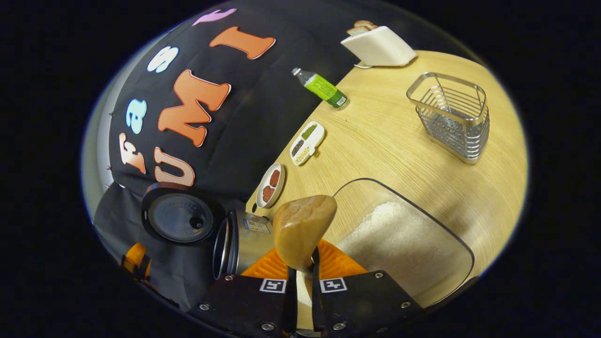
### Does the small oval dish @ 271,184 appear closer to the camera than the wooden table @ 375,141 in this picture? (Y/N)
N

